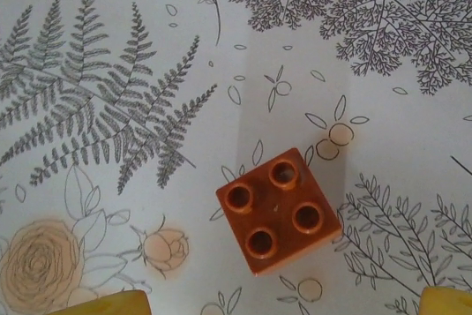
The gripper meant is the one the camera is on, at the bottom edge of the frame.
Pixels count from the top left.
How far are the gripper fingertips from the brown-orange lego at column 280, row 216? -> roughly 27 millimeters
